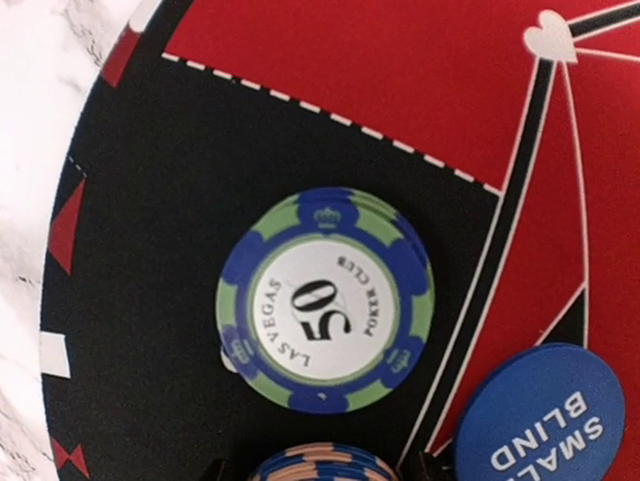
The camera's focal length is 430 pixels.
<question>If I'm looking through this camera, how far away is pixel 631,146?</question>
<answer>3.6 inches.</answer>
<question>What's the range from the camera to pixel 501,285?</question>
<answer>3.7 inches.</answer>
<question>Say the depth of pixel 14,479.</question>
<answer>3.9 inches.</answer>
<question>Please report the distance between the lens and pixel 459,106.</question>
<answer>3.7 inches.</answer>
<question>What's the distance to pixel 174,0 from the camera position?</question>
<answer>3.9 inches.</answer>
